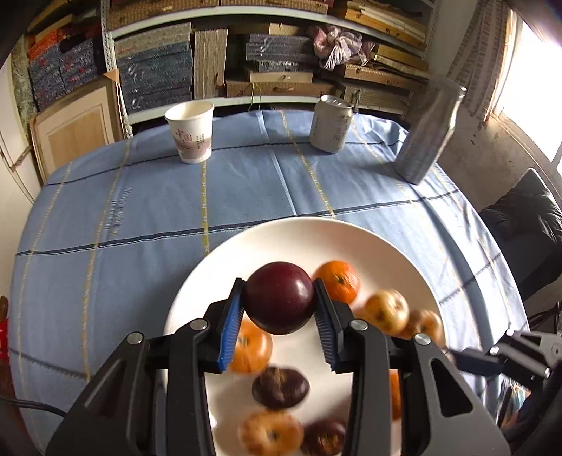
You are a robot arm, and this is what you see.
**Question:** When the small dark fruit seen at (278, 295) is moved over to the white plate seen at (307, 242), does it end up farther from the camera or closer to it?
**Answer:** farther

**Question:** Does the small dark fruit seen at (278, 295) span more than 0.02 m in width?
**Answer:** Yes

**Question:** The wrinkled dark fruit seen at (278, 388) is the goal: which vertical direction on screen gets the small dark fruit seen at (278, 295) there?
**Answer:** down

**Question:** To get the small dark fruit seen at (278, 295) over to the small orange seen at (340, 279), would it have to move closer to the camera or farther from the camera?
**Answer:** farther

